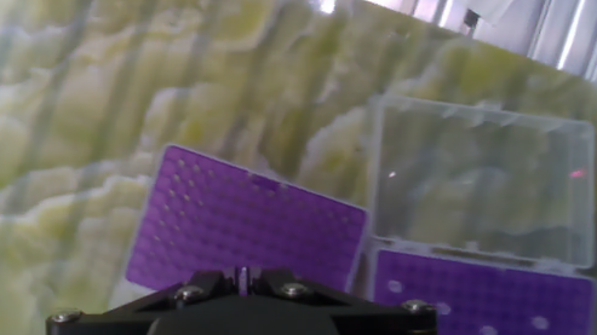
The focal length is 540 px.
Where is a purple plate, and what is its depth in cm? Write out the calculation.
Location: (484, 299)
Edge pixels: (375, 293), (593, 323)
Size in pixels = √((593 - 375)² + (323 - 293)²) = 220 px
Actual size ≈ 12.0 cm
Depth = focal length × actual size / size in pixels = 540 × 12.0 / 220 = 29.5 cm
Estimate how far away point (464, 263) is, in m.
0.304
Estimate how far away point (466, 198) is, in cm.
34.8
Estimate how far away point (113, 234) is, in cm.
35.2
